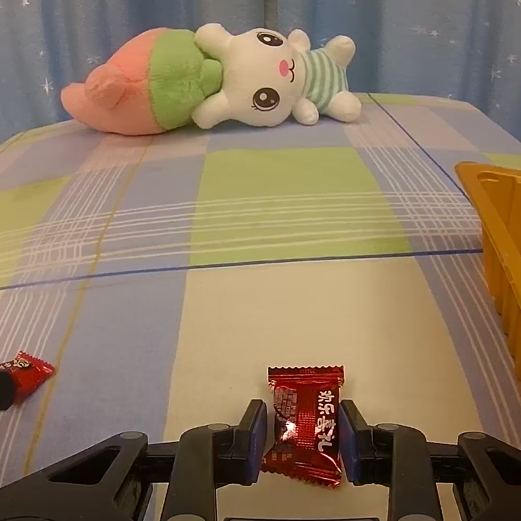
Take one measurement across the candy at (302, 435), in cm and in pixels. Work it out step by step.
Actual span ≈ 4.4 cm
Opposite edges: (301, 479), (304, 367)
Span in the image = sqrt((304 - 301)^2 + (479 - 367)^2) = 112 px
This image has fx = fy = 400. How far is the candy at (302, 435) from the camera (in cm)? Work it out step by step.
Distance from the camera = focal length * actual span / span in the image = 400 * 4.4 / 112 = 15.7 cm
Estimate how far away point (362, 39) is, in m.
0.545
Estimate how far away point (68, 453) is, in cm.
15.4
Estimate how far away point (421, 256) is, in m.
0.249
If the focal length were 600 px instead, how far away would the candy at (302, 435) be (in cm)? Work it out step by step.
Distance from the camera = focal length * actual span / span in the image = 600 * 4.4 / 112 = 23.6 cm
